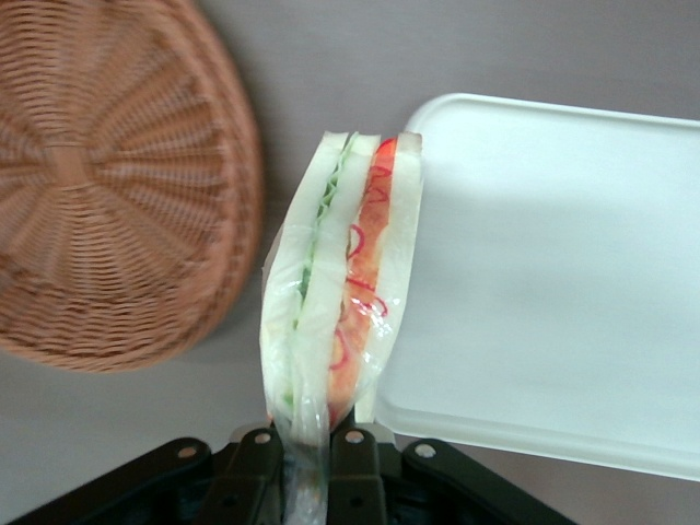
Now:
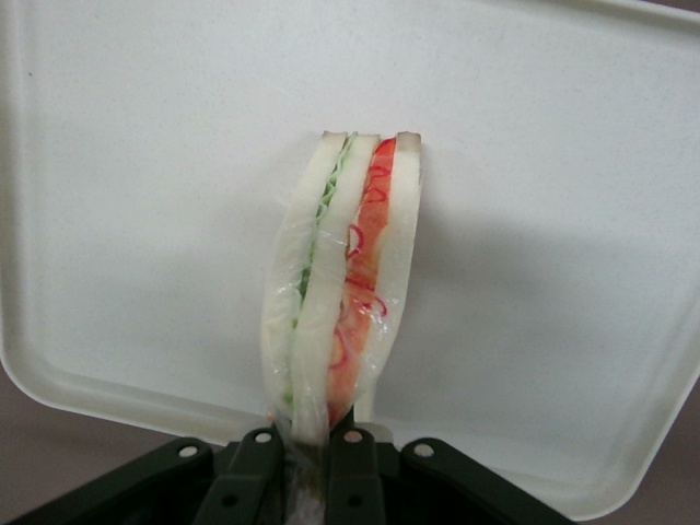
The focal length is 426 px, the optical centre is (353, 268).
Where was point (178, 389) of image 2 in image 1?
[488, 414]
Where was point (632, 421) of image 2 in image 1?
out of view
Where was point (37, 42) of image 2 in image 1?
[427, 189]
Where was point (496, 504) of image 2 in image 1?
on the gripper
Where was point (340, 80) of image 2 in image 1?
[648, 200]
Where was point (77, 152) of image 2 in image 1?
[441, 258]
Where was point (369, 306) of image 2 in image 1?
moved
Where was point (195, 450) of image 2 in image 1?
on the gripper
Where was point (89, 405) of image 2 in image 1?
[420, 429]
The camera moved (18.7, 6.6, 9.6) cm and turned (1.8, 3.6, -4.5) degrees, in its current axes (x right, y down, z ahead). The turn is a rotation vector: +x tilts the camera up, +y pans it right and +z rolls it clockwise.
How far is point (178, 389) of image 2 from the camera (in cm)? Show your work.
Same point in image 1: (488, 414)
Lens distortion: small
With the camera's turn undone = (488, 414) rotated by (-1.8, -3.6, 4.5) degrees = (448, 436)
Shift in x = 448 - 178 = 270 px
Pixels from centre = 448 - 353 = 95 px
Depth = (focal length * move right - pixels from centre * move ahead) / shift = (426 * 18.7 - 95 * 9.6) / 270 = (7966.2 - 912) / 270 = 7054.2 / 270 = 26.1 cm
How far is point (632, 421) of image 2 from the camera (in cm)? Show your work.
Same point in image 1: out of view, so can't triangulate
Estimated depth: about 24.3 cm
